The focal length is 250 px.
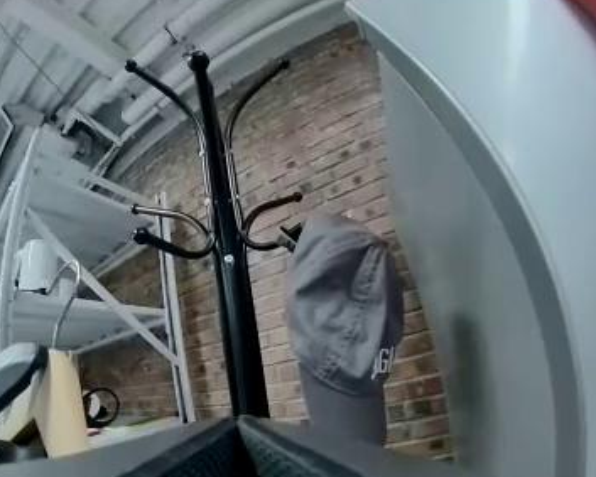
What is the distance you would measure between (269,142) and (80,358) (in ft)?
5.42

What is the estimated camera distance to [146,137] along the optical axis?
1463 mm

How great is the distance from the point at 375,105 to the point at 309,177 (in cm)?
37.5

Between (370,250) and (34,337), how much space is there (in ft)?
4.15

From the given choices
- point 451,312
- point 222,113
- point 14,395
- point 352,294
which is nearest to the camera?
point 14,395

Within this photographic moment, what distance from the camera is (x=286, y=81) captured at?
3.775 ft

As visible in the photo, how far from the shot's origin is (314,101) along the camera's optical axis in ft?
3.45

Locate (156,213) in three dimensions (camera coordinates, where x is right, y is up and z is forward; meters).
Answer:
(-0.253, 0.055, 0.424)

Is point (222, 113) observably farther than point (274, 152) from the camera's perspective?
Yes

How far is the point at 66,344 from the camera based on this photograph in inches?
36.31

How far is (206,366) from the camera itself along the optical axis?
0.83m

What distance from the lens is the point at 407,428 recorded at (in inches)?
23.17

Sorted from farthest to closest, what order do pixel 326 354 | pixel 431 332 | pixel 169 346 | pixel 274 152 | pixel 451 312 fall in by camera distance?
pixel 274 152, pixel 169 346, pixel 431 332, pixel 451 312, pixel 326 354

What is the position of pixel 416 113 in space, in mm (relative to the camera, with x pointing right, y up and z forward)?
(133, 140, 282)

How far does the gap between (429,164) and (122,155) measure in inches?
73.24

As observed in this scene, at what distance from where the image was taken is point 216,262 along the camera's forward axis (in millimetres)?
348

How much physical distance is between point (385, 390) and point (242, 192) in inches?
33.93

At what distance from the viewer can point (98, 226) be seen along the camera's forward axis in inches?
35.72

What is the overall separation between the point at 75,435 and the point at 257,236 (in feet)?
2.86

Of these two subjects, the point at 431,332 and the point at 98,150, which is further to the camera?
the point at 98,150

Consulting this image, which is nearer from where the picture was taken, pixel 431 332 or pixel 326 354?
pixel 326 354

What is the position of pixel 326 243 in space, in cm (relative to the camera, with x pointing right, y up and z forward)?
(2.9, -0.5, 26.3)

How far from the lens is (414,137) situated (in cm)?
31.9
